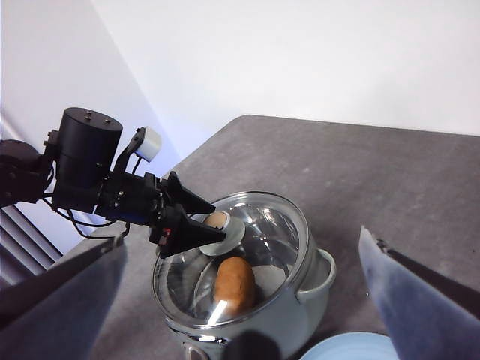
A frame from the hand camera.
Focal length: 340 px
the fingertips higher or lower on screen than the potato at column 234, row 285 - Higher
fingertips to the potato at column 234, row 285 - Left by 1.6 cm, down by 24.1 cm, forward by 27.6 cm
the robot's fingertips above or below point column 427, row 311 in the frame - Above
